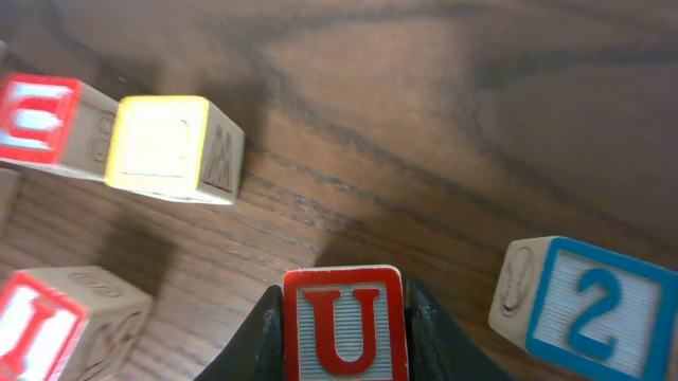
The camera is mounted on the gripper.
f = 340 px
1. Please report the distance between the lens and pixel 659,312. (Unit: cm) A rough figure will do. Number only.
8
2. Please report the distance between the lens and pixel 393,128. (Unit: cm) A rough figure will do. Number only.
13
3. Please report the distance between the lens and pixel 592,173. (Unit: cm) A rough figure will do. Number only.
12
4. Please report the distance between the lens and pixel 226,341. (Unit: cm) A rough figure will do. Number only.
12
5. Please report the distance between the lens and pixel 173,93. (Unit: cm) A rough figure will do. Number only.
14
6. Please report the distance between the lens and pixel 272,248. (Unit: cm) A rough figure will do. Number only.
13
